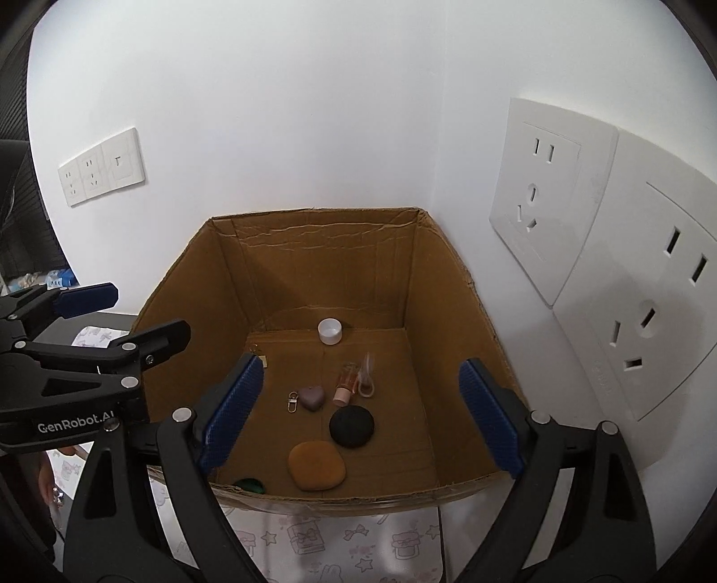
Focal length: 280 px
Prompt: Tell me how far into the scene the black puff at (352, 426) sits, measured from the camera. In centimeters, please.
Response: 30.4 centimeters

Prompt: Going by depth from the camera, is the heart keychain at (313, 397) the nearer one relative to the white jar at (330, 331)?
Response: yes

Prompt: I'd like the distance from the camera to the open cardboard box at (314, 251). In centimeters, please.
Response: 35.9 centimeters

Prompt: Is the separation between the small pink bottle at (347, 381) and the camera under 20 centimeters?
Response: no

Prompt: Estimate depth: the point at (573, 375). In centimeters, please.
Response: 9.1 centimeters

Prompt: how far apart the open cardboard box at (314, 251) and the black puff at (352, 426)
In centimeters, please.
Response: 22.8 centimeters

